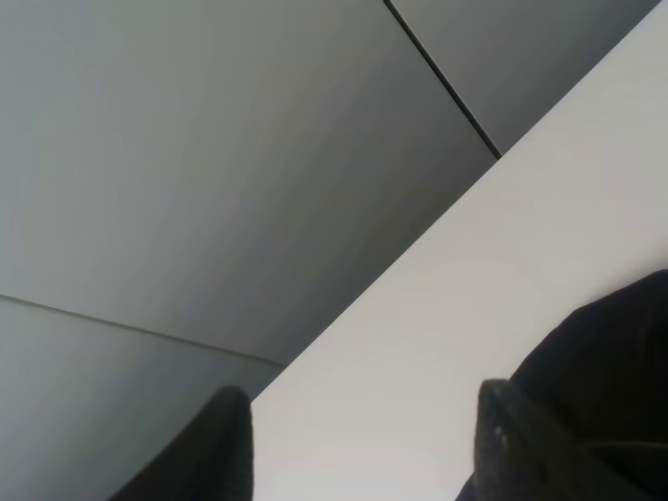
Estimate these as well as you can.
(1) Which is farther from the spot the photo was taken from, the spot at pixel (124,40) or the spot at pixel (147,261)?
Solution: It's the spot at pixel (147,261).
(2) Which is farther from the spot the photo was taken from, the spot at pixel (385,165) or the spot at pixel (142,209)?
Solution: It's the spot at pixel (385,165).
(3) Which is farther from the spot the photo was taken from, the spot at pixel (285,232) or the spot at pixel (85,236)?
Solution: It's the spot at pixel (285,232).
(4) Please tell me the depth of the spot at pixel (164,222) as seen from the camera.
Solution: The depth is 22.5 in.
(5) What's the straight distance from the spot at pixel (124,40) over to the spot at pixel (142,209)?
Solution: It comes to 5.9 in.
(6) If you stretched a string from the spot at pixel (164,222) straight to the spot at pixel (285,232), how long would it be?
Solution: Around 5.5 in, point to point.
